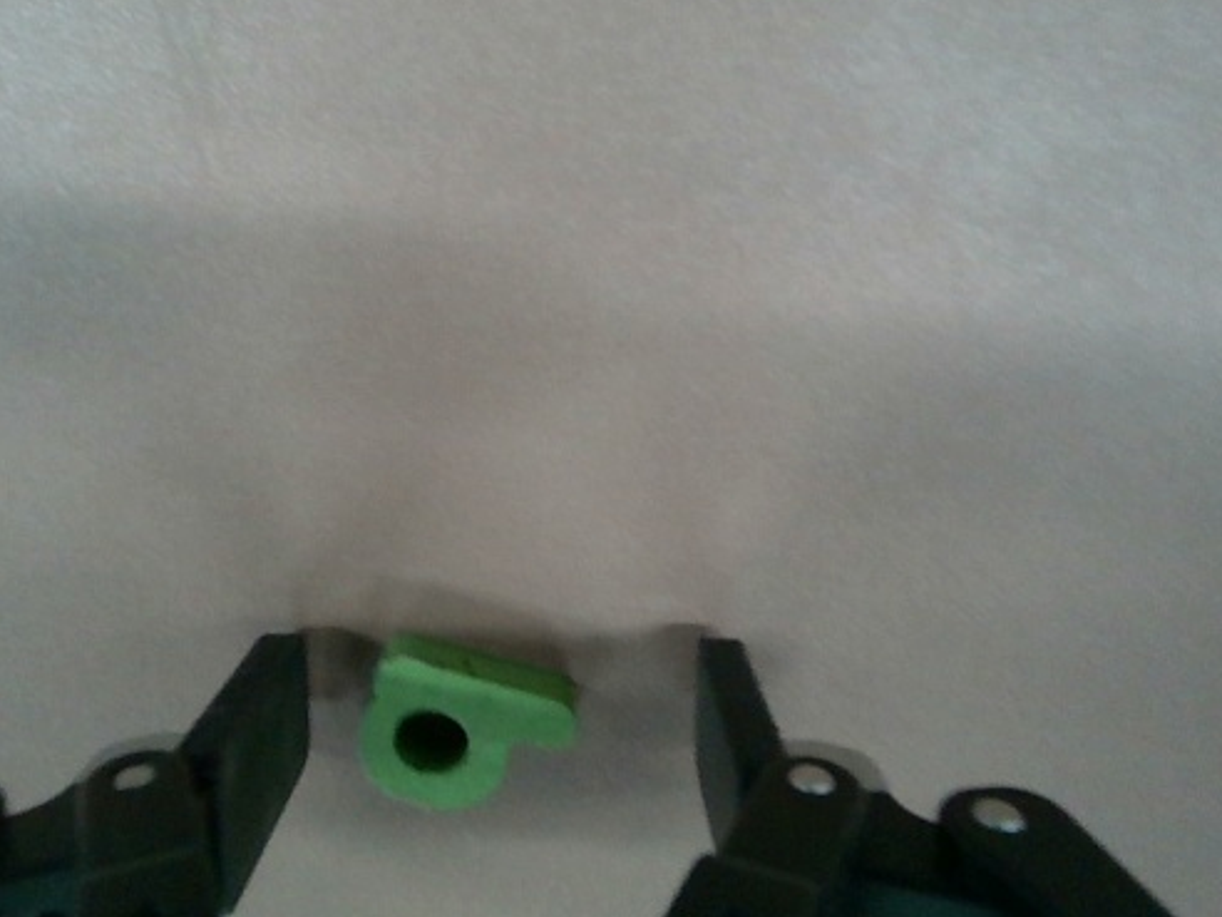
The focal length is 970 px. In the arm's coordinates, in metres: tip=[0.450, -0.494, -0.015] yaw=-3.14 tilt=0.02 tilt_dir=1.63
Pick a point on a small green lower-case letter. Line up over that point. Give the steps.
Small green lower-case letter: at (463, 721)
Spot straight below the gripper: (498, 715)
Error right in the image ≈ -0.004 m
Error up in the image ≈ 0.007 m
Image right, in the arm's axes = (cos(yaw), sin(yaw)) = (cos(-3.14), sin(-3.14)) = (-1.000, -0.002)
Image up, in the arm's axes = (-sin(yaw), cos(yaw)) = (0.002, -1.000)
Move = error right · image right + error up · image up = -0.004 · (-1.000, -0.002) + 0.007 · (0.002, -1.000) = (0.004, -0.007) m
New position = tip + move = (0.450, -0.494) + (0.004, -0.007) = (0.454, -0.501) m
Distance to move = √(0.004² + (-0.007)²) = 0.008 m
Lined up to begin with (within 0.02 m)? 0.008 < 0.02, so yes
